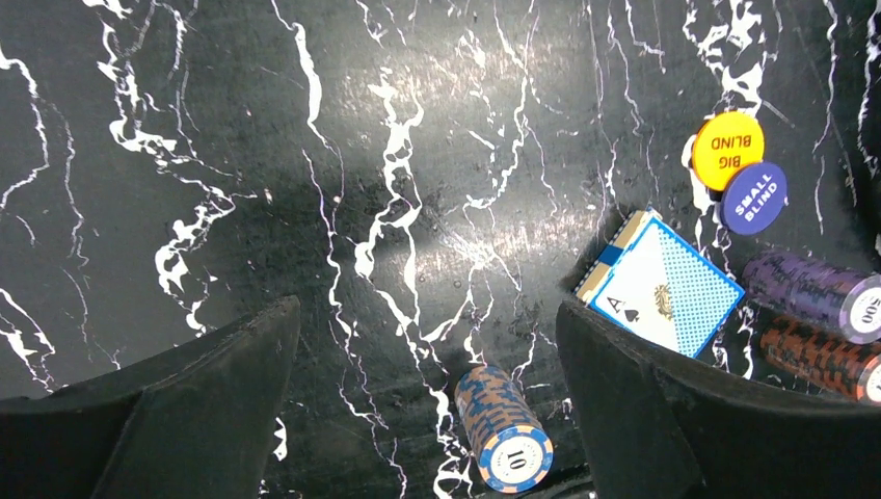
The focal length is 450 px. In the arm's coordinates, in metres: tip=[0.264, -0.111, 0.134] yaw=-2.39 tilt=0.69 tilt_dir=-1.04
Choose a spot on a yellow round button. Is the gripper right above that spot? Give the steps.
Yellow round button: pixel (729, 145)
Going straight down, the gripper lands at: (392, 242)
Gap right in the image ≈ 0.214 m
Gap up in the image ≈ 0.057 m
Image right, in the arm's axes = (cos(yaw), sin(yaw)) = (cos(-2.39), sin(-2.39)) = (-0.731, -0.683)
Image up, in the arm's axes = (-sin(yaw), cos(yaw)) = (0.683, -0.731)
Move = gap right × image right + gap up × image up = 0.214 × (-0.731, -0.683) + 0.057 × (0.683, -0.731) = (-0.118, -0.188) m
New position = tip + move = (0.264, -0.111) + (-0.118, -0.188) = (0.146, -0.299) m
Length of the move = √((-0.118)² + (-0.188)²) = 0.222 m
Lined up (within 0.02 m)? 0.222 ≥ 0.02, so no
